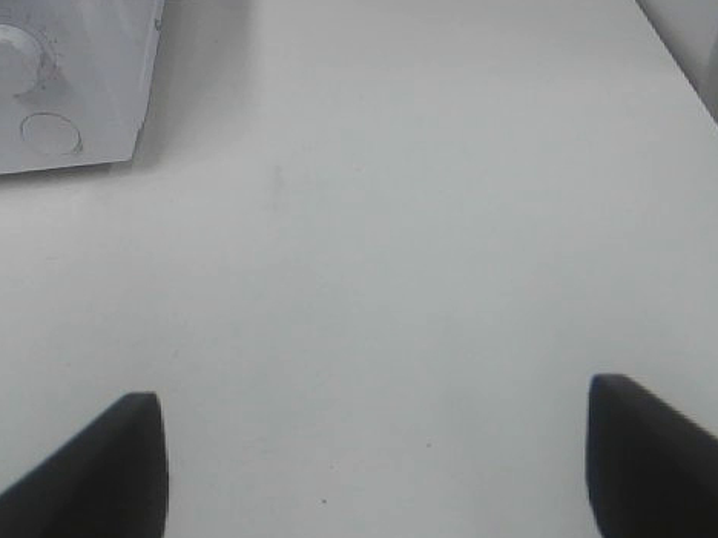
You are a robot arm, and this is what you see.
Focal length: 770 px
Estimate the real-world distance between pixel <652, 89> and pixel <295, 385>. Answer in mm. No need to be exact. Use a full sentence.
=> The segment joining pixel <652, 89> and pixel <295, 385> has a length of 357 millimeters.
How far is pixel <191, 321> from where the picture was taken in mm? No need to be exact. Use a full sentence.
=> The image puts pixel <191, 321> at a depth of 458 millimeters.
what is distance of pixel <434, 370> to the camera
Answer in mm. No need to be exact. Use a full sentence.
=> From the lens, pixel <434, 370> is about 425 millimeters away.
